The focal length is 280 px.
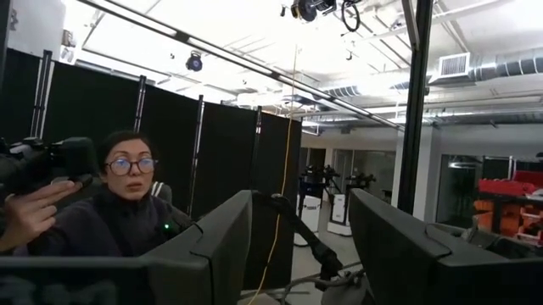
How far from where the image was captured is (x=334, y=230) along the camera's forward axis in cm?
478.0

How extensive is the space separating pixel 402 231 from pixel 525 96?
5.606m

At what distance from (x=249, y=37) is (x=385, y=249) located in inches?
151.02

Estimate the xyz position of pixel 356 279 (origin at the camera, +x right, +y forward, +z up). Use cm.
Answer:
(12.7, 41.1, -18.8)

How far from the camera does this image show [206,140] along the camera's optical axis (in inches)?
89.20

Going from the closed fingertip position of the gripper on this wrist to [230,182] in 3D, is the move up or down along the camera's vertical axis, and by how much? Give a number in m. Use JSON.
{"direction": "down", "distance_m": 0.226}

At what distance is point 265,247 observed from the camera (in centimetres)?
256.8

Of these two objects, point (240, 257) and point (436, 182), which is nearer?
point (240, 257)

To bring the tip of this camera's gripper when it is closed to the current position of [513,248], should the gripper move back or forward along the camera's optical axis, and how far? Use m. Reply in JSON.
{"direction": "forward", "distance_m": 0.522}

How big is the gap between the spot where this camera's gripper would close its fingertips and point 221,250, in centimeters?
5.0

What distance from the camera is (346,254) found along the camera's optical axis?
3839mm

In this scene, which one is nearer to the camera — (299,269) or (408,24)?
(408,24)

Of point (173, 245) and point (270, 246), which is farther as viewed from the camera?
point (270, 246)

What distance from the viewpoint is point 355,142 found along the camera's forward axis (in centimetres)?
524.9

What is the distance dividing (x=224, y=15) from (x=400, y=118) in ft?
11.555

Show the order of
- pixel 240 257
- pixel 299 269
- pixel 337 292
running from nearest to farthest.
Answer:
pixel 240 257 → pixel 337 292 → pixel 299 269

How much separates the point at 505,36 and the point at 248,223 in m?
4.258

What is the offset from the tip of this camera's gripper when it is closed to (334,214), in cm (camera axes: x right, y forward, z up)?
(107.5, 468.8, -104.5)

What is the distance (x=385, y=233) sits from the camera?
0.076 metres

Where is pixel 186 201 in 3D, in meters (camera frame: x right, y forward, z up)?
(-0.671, 2.139, -0.369)

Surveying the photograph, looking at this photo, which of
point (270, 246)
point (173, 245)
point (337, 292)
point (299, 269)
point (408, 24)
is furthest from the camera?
point (299, 269)

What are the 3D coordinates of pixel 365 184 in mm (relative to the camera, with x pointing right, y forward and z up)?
(1642, 4865, -539)

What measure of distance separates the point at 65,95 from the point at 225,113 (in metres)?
1.103

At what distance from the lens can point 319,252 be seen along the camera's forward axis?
0.973 meters

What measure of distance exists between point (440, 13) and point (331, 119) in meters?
2.685

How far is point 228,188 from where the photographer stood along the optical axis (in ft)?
7.655

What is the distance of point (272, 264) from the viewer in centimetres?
258.8
